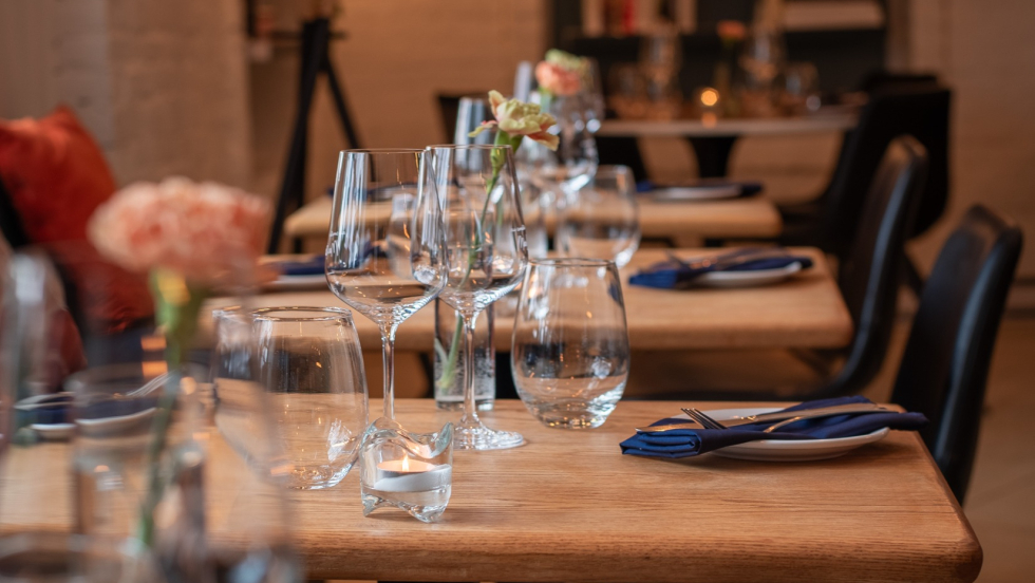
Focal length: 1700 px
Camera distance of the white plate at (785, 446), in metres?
1.178 m
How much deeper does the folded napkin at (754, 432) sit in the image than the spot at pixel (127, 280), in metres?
0.432 m
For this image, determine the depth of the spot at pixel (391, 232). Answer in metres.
1.169 m
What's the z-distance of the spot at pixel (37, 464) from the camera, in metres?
0.779 m
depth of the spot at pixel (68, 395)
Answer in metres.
0.763 m
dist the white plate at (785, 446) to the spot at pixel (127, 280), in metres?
0.572 m
